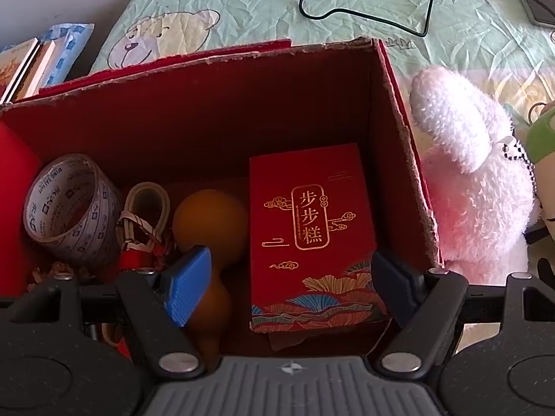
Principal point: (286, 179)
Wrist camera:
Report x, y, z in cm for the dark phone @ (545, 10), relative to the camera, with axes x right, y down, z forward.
(34.8, -20.6, 41.1)
